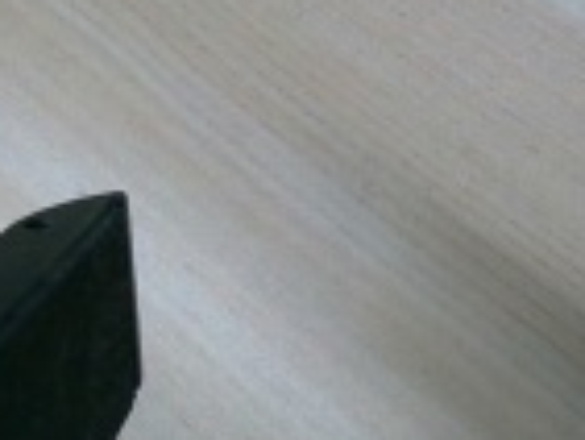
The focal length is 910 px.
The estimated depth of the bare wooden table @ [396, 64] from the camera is 15.2 centimetres.
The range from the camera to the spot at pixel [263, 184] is 15.7 centimetres.
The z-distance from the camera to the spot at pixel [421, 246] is 14.6 centimetres.
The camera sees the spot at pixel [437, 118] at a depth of 14.8 centimetres.
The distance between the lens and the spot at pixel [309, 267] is 15.2 centimetres.
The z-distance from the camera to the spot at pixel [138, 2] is 16.9 centimetres.
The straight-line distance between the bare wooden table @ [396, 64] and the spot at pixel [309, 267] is 3.7 centimetres.
